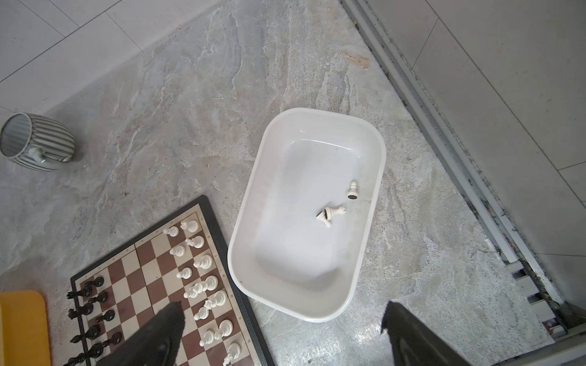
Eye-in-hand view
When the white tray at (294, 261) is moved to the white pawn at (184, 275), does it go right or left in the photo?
Left
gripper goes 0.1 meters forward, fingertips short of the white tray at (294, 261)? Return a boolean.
True
